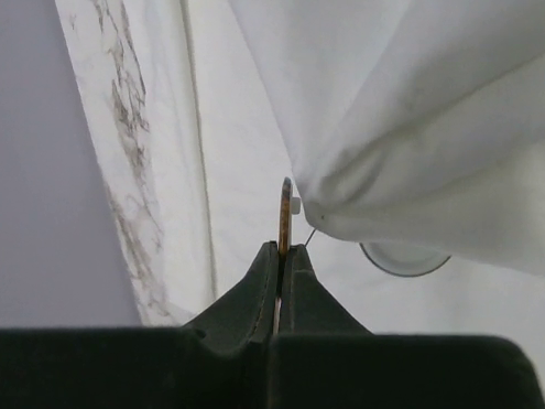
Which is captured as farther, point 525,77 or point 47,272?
point 47,272

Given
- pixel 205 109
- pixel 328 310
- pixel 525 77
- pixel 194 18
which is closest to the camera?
pixel 328 310

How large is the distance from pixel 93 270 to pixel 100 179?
112 millimetres

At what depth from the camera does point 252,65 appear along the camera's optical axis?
10.57 inches

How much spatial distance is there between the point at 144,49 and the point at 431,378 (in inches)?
13.71

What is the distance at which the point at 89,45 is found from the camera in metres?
0.398

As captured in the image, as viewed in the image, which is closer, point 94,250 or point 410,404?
point 410,404

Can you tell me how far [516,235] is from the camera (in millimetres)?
180

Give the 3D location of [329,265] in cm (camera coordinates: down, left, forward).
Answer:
(4.1, -4.0, 29.5)

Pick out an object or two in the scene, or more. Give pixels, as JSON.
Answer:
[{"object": "brooch", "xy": [285, 214]}]

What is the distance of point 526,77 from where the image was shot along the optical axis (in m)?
0.152

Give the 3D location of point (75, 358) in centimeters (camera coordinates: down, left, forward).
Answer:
(1.2, 1.5, 3.4)

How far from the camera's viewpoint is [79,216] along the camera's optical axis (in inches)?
19.60

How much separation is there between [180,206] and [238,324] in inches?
12.50

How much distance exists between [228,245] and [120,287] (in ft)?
0.857

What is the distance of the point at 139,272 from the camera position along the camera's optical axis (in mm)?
534

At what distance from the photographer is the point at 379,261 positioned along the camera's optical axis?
26.0cm

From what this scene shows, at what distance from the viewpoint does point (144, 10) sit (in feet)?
1.042
